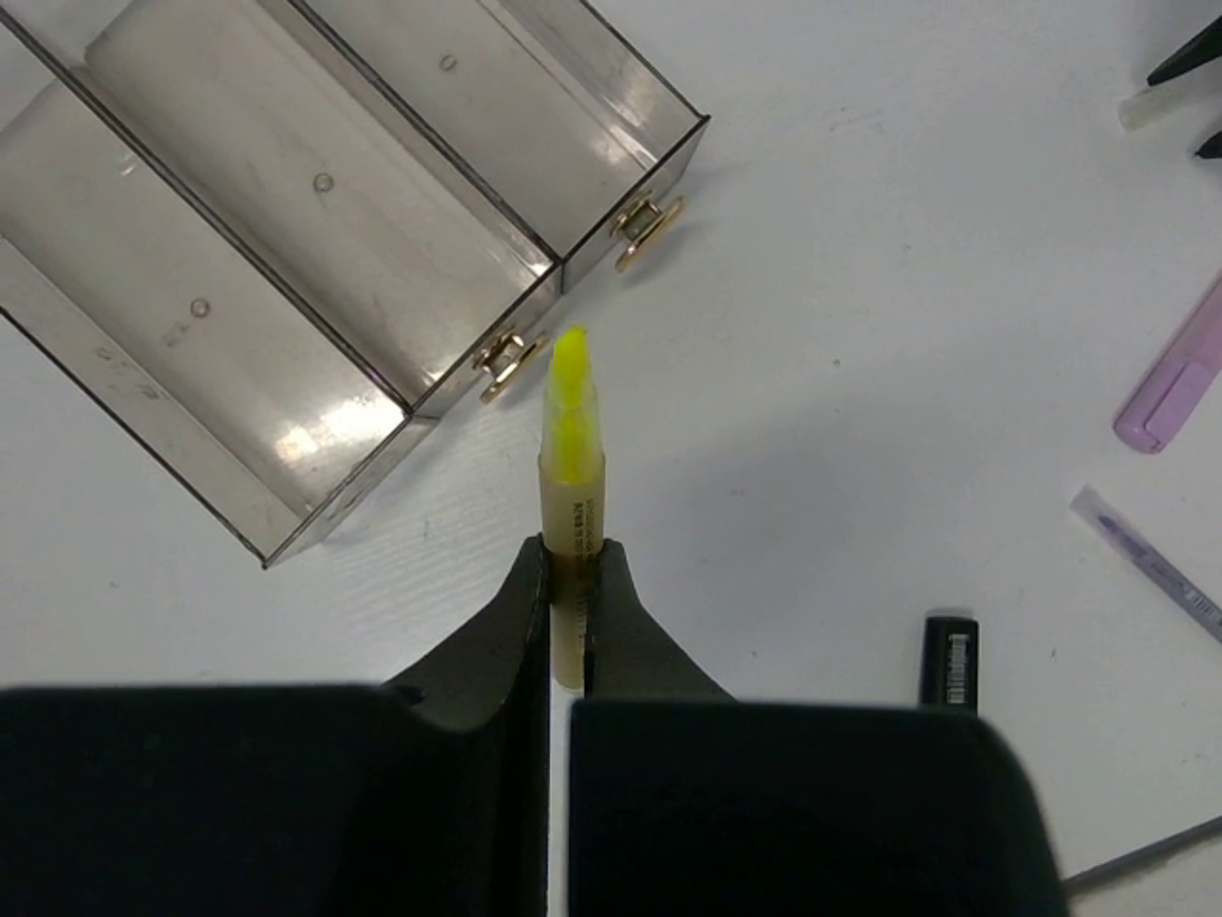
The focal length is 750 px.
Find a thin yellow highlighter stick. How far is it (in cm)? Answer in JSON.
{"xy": [569, 457], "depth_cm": 11.5}
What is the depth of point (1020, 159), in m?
0.353
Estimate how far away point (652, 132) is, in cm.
33.8
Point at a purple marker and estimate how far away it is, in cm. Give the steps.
Pixel: (1173, 390)
Edge pixels: (1163, 356), (1208, 388)
Apparent span = √((1208 − 1163)² + (388 − 356)²) = 55 px
True span ≈ 2.4 cm
Distance = focal length × true span / apparent span = 750 × 2.4 / 55 = 32.7 cm
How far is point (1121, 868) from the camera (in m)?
0.368
